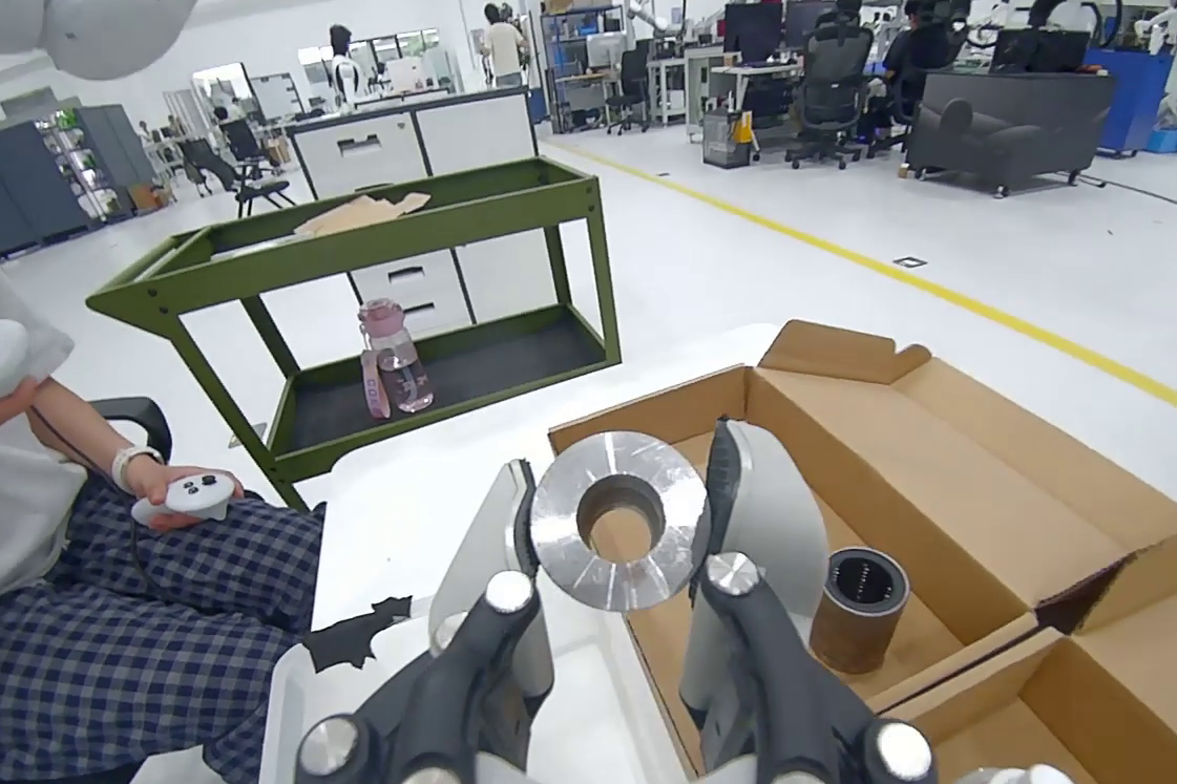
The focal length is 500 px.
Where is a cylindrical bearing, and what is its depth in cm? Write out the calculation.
Position in the image: (615, 470)
Endpoints: (530, 521), (707, 521)
Span in pixels = 707 − 530 = 177 px
Physical span ≈ 3.7 cm
Depth = focal length × physical span ÷ span in pixels = 500 × 3.7 ÷ 177 = 10.5 cm
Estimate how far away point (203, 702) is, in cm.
47.5
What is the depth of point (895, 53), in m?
3.460
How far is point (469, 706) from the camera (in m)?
0.071
